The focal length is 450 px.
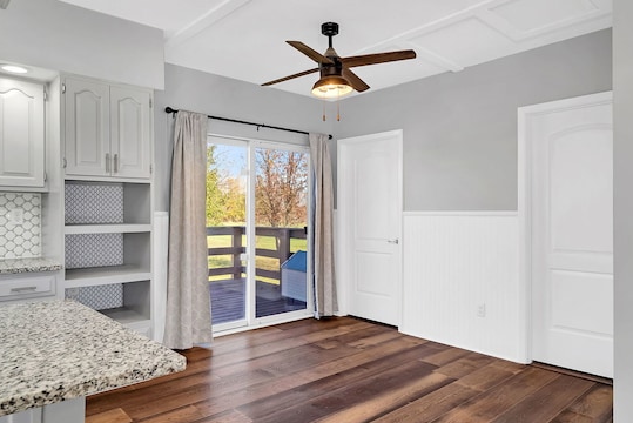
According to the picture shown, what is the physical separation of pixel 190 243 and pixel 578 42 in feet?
11.8

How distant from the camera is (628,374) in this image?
1728 millimetres

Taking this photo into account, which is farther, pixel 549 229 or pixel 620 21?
pixel 549 229

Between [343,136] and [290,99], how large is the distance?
2.58ft

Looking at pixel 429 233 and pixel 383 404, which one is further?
pixel 429 233

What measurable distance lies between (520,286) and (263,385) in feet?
7.49

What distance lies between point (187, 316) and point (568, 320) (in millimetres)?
3236

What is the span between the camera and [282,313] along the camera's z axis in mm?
5079

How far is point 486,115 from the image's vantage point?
4078mm

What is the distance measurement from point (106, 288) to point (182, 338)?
79 cm

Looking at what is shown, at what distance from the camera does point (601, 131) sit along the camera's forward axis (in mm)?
3485

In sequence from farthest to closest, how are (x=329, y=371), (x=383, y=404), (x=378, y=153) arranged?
1. (x=378, y=153)
2. (x=329, y=371)
3. (x=383, y=404)

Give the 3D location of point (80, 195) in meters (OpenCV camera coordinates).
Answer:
(-1.94, -0.13, 3.63)

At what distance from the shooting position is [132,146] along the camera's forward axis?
11.3ft

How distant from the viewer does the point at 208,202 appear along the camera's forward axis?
442 centimetres

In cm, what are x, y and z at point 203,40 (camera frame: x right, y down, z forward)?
(-91, -137, 362)

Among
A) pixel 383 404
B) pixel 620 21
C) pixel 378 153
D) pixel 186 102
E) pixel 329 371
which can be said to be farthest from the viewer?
pixel 378 153

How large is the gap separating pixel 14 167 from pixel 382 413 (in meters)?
2.98

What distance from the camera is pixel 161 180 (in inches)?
161

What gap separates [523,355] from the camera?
3.77 m

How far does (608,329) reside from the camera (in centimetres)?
343

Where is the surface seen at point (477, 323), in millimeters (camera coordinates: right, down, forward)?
(1471, 1029, 4091)

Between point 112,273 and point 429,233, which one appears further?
point 429,233
